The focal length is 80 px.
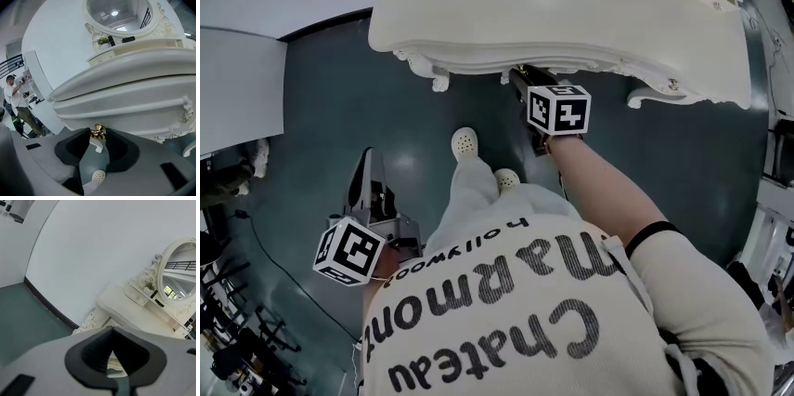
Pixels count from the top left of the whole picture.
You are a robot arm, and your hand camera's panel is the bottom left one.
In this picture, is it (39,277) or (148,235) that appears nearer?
(148,235)

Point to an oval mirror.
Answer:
[185, 266]

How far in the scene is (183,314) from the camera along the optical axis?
0.578 metres

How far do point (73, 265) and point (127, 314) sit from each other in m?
0.645

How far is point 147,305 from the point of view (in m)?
0.568

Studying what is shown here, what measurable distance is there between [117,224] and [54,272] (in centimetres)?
75.5

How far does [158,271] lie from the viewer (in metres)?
0.524

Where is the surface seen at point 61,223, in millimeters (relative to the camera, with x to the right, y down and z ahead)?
(-395, -718, 615)

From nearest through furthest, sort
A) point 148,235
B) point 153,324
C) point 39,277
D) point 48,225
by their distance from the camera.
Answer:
point 153,324 < point 148,235 < point 48,225 < point 39,277

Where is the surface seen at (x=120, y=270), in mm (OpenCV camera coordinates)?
(177, -226, 643)

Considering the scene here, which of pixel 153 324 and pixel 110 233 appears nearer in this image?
pixel 153 324

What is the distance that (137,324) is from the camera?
0.305 m

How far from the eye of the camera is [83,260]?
2.273 feet

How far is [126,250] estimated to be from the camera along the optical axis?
1.869 feet

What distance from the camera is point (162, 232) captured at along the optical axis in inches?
16.66

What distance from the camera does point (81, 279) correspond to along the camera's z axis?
2.494 ft

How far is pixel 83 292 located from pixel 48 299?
50.1 cm

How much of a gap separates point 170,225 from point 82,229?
0.780 meters
